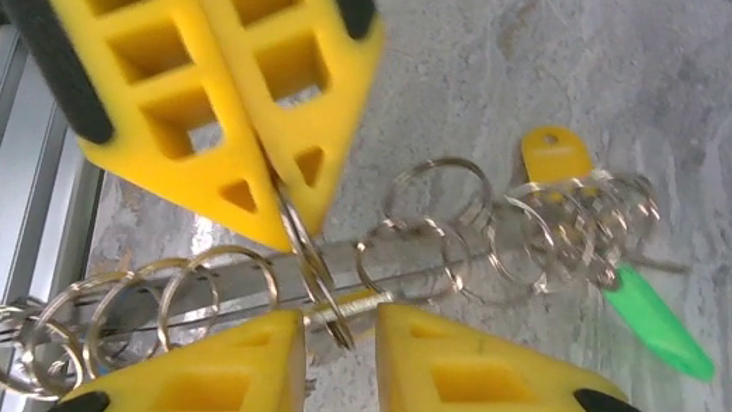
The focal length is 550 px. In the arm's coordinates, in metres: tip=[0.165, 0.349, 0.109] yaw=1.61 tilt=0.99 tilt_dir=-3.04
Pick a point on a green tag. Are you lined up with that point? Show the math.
Green tag: at (634, 300)
Spot straight below the gripper: (368, 389)
Offset right in the picture ~ 0.078 m
Offset up in the picture ~ 0.019 m
Picture right, in the arm's axes = (cos(yaw), sin(yaw)) = (cos(1.61), sin(1.61)) = (-0.039, 0.999)
Picture up, in the arm's axes = (-sin(yaw), cos(yaw)) = (-0.999, -0.039)
Move = offset right * picture right + offset up * picture up = 0.078 * (-0.039, 0.999) + 0.019 * (-0.999, -0.039) = (-0.022, 0.077) m
Target = tip + move = (0.165, 0.349) + (-0.022, 0.077) = (0.143, 0.426) m
Length of the move = sqrt((-0.022)**2 + 0.077**2) = 0.080 m
Lined up (within 0.02 m)? 0.080 >= 0.02, so no
